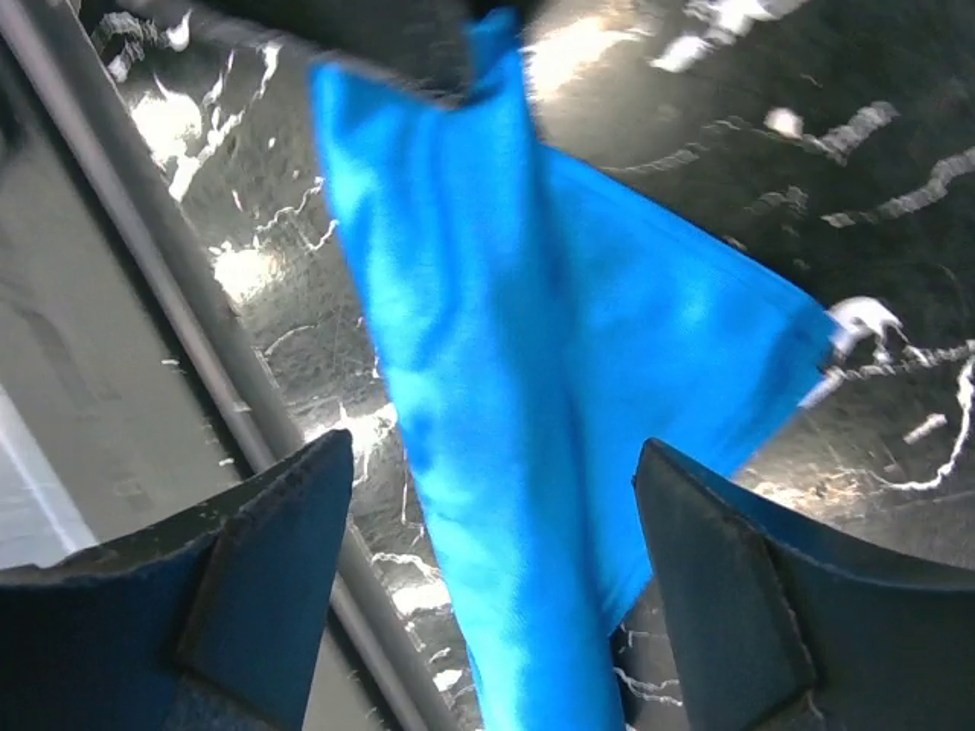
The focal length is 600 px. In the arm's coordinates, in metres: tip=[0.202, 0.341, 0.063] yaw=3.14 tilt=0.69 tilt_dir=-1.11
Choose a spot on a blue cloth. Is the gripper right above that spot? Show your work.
Blue cloth: at (556, 323)
Where the gripper would land: (526, 408)
Offset right in the picture ≈ 0.006 m
Offset up in the picture ≈ 0.024 m
Picture right, in the arm's axes = (cos(yaw), sin(yaw)) = (cos(3.14), sin(3.14)) = (-1.000, 0.002)
Picture up, in the arm's axes = (-sin(yaw), cos(yaw)) = (-0.002, -1.000)
Move = offset right · picture right + offset up · picture up = 0.006 · (-1.000, 0.002) + 0.024 · (-0.002, -1.000) = (-0.006, -0.024) m
Goal = tip + move = (0.202, 0.341) + (-0.006, -0.024) = (0.196, 0.317) m
Length of the move = √((-0.006)² + (-0.024)²) = 0.025 m
Lined up (within 0.02 m)? 0.025 ≥ 0.02, so no
